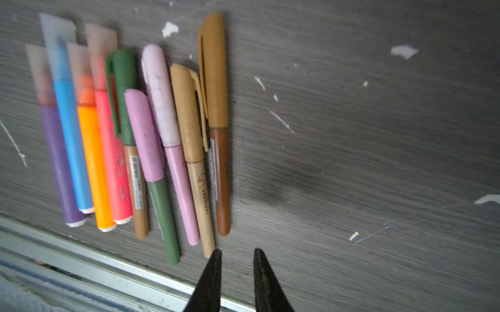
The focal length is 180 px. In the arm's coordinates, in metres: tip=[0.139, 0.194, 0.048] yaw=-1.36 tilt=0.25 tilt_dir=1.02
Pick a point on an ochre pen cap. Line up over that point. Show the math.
Ochre pen cap: at (211, 38)
Where the gripper would land: (253, 210)
Error right in the picture ≈ -0.025 m
Error up in the picture ≈ 0.107 m
Picture right, in the arm's axes = (cos(yaw), sin(yaw)) = (cos(-1.36), sin(-1.36)) = (0.209, -0.978)
Picture up, in the arm's axes = (-sin(yaw), cos(yaw)) = (0.978, 0.209)
Move = error right × picture right + error up × picture up = -0.025 × (0.209, -0.978) + 0.107 × (0.978, 0.209) = (0.099, 0.047) m
New position = tip + move = (0.139, 0.194) + (0.099, 0.047) = (0.238, 0.241) m
Length of the move = √(0.099² + 0.047²) = 0.110 m
Lined up to begin with (within 0.02 m)? 0.110 ≥ 0.02, so no
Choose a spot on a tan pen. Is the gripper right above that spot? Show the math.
Tan pen: at (185, 77)
Where the gripper would land: (253, 210)
Error right in the picture ≈ -0.042 m
Error up in the picture ≈ 0.089 m
Picture right, in the arm's axes = (cos(yaw), sin(yaw)) = (cos(-1.36), sin(-1.36)) = (0.209, -0.978)
Picture up, in the arm's axes = (-sin(yaw), cos(yaw)) = (0.978, 0.209)
Move = error right × picture right + error up × picture up = -0.042 × (0.209, -0.978) + 0.089 × (0.978, 0.209) = (0.078, 0.060) m
New position = tip + move = (0.139, 0.194) + (0.078, 0.060) = (0.217, 0.254) m
Length of the move = √(0.078² + 0.060²) = 0.098 m
Lined up (within 0.02 m)? 0.098 ≥ 0.02, so no
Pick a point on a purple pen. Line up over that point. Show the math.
Purple pen: at (75, 218)
Where the gripper would land: (253, 210)
Error right in the picture ≈ -0.151 m
Error up in the picture ≈ -0.015 m
Picture right, in the arm's axes = (cos(yaw), sin(yaw)) = (cos(-1.36), sin(-1.36)) = (0.209, -0.978)
Picture up, in the arm's axes = (-sin(yaw), cos(yaw)) = (0.978, 0.209)
Move = error right × picture right + error up × picture up = -0.151 × (0.209, -0.978) + (-0.015) × (0.978, 0.209) = (-0.046, 0.145) m
New position = tip + move = (0.139, 0.194) + (-0.046, 0.145) = (0.093, 0.339) m
Length of the move = √((-0.046)² + 0.145²) = 0.152 m
Lined up to begin with (within 0.02 m)? 0.152 ≥ 0.02, so no
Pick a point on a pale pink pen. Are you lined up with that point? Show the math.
Pale pink pen: at (153, 63)
Where the gripper would land: (253, 210)
Error right in the picture ≈ -0.061 m
Error up in the picture ≈ 0.096 m
Picture right, in the arm's axes = (cos(yaw), sin(yaw)) = (cos(-1.36), sin(-1.36)) = (0.209, -0.978)
Picture up, in the arm's axes = (-sin(yaw), cos(yaw)) = (0.978, 0.209)
Move = error right × picture right + error up × picture up = -0.061 × (0.209, -0.978) + 0.096 × (0.978, 0.209) = (0.081, 0.080) m
New position = tip + move = (0.139, 0.194) + (0.081, 0.080) = (0.220, 0.274) m
Length of the move = √(0.081² + 0.080²) = 0.114 m
Lined up (within 0.02 m)? 0.114 ≥ 0.02, so no
